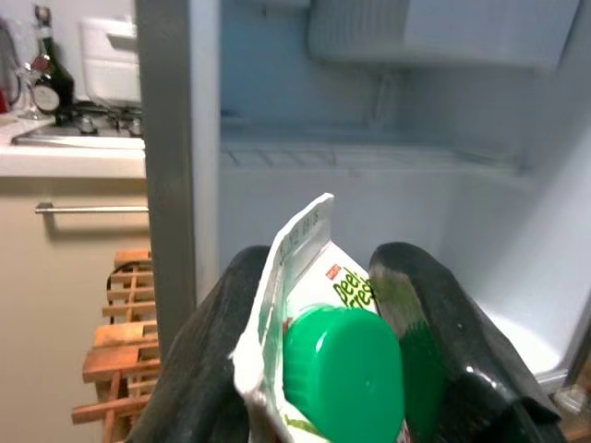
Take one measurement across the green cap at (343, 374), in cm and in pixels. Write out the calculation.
Real span: about 2.2 cm
Opposite edges: (283, 374), (402, 374)
Span in pixels = 402 - 283 = 119 px
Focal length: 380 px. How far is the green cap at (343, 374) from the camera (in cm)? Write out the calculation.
Depth = focal length * real span / span in pixels = 380 * 2.2 / 119 = 7.0 cm
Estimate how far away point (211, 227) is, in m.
0.214
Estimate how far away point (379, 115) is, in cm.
58.2
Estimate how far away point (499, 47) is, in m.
0.340
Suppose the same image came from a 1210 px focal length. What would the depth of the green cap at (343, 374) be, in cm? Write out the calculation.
Depth = focal length * real span / span in pixels = 1210 * 2.2 / 119 = 22.4 cm
